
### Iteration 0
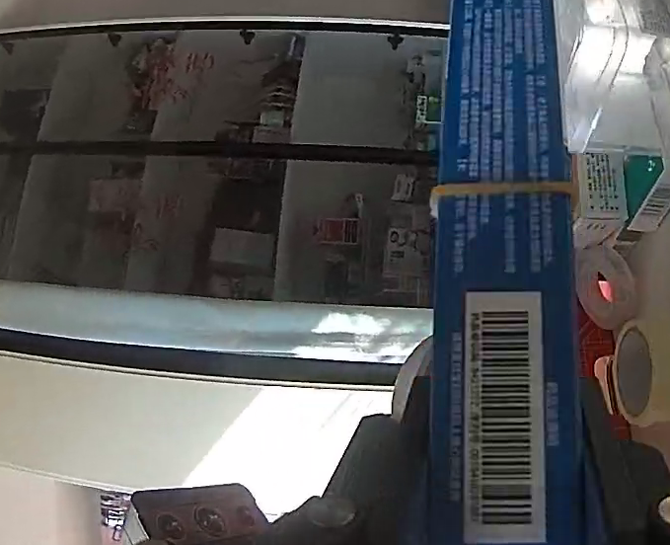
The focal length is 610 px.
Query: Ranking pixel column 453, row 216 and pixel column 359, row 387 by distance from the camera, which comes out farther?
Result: Pixel column 359, row 387, I'd say.
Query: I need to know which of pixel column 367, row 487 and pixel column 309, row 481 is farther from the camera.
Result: I think pixel column 309, row 481.
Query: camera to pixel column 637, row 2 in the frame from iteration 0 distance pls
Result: Pixel column 637, row 2 in the frame from iteration 0 sits about 7.9 in away.
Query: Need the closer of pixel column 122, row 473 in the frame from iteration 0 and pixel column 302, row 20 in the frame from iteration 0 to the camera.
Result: It looks like pixel column 122, row 473 in the frame from iteration 0 is nearer.

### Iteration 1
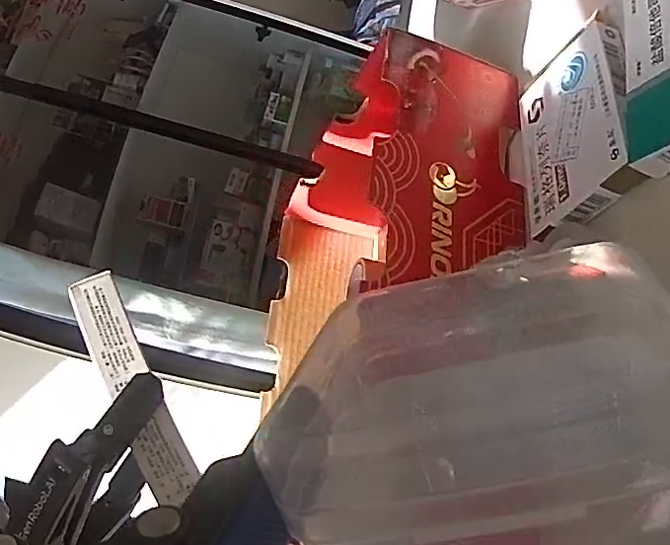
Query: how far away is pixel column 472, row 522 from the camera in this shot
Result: 3.2 in, roughly.
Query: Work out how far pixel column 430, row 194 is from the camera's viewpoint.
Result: Approximately 11.6 in.

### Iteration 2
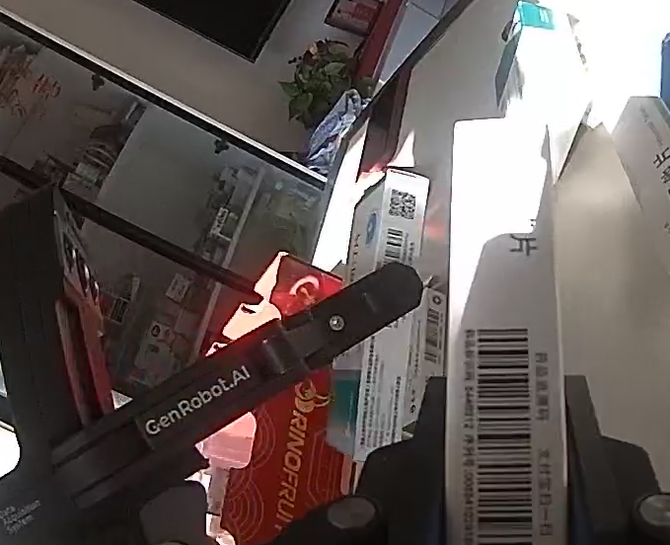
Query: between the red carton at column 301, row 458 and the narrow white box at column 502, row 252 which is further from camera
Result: The red carton is farther.
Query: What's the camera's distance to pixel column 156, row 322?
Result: Maybe 66.7 in.
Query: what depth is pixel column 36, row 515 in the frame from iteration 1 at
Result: I'd say 8.8 in.
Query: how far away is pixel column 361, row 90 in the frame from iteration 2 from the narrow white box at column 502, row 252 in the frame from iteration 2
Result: It comes to 89.2 in.
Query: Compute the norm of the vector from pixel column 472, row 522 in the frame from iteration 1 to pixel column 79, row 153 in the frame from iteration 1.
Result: Just about 66.3 in.
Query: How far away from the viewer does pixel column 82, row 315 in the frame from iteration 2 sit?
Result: Close to 7.6 in.
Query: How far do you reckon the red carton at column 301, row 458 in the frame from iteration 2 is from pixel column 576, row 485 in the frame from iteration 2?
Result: Roughly 12.1 in in a straight line.
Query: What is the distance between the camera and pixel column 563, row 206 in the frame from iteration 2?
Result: Pixel column 563, row 206 in the frame from iteration 2 sits about 11.6 in away.
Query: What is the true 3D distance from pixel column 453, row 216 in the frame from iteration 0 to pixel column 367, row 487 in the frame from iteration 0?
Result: That's roughly 2.1 in.
